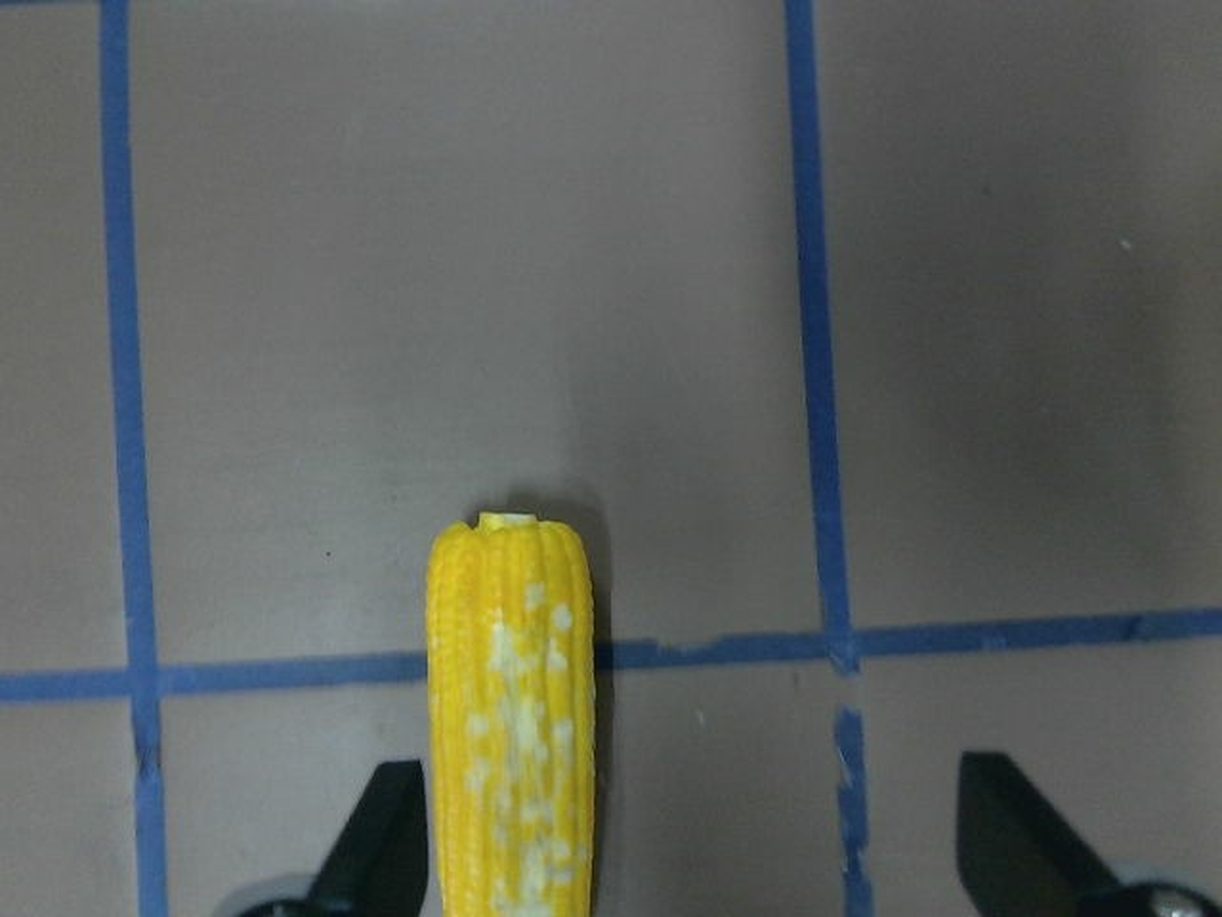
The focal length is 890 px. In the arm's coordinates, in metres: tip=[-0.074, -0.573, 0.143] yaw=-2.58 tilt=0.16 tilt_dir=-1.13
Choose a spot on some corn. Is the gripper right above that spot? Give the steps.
Corn: at (510, 639)
Spot straight below the gripper: (648, 650)
Error right in the image ≈ -0.042 m
Error up in the image ≈ 0.012 m
Image right, in the arm's axes = (cos(yaw), sin(yaw)) = (cos(-2.58), sin(-2.58)) = (-0.846, -0.533)
Image up, in the arm's axes = (-sin(yaw), cos(yaw)) = (0.533, -0.846)
Move = error right × image right + error up × image up = -0.042 × (-0.846, -0.533) + 0.012 × (0.533, -0.846) = (0.042, 0.012) m
Target = tip + move = (-0.074, -0.573) + (0.042, 0.012) = (-0.032, -0.561) m
Distance to move = √(0.042² + 0.012²) = 0.044 m
Lined up (within 0.02 m)? 0.044 ≥ 0.02, so no
